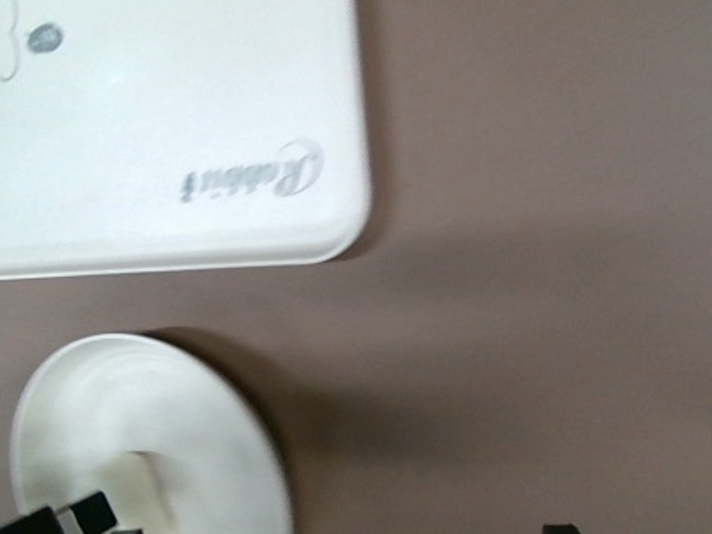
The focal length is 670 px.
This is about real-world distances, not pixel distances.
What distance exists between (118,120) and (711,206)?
0.310 m

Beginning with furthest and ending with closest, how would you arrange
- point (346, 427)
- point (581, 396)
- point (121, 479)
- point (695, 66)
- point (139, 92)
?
point (121, 479), point (139, 92), point (346, 427), point (581, 396), point (695, 66)

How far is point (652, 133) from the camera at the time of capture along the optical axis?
27.8cm

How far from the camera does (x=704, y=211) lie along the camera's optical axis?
10.75 inches

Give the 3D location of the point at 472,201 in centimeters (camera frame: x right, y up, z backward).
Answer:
(5.5, 3.0, -31.3)

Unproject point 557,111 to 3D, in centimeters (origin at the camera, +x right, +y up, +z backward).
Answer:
(8.9, 6.8, -29.3)

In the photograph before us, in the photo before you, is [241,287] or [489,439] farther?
[241,287]

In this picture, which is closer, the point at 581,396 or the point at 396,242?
the point at 581,396

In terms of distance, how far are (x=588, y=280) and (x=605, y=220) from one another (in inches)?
1.10

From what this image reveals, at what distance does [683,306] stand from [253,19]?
247 millimetres

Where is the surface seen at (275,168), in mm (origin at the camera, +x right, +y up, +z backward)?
(-41, 50, -348)

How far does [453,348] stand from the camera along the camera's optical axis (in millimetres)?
325

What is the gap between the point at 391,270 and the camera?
0.333 metres

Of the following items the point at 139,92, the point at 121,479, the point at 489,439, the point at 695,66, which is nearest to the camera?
the point at 695,66

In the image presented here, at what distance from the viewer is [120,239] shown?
1.298 ft

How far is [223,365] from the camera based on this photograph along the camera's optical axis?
381mm

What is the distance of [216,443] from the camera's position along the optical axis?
378mm

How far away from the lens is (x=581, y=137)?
0.951 ft

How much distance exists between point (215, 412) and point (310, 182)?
5.53 inches

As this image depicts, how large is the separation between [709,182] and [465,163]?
105mm

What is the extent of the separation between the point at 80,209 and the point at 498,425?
272 mm

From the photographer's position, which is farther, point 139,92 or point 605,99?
point 139,92

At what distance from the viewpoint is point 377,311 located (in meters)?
0.339
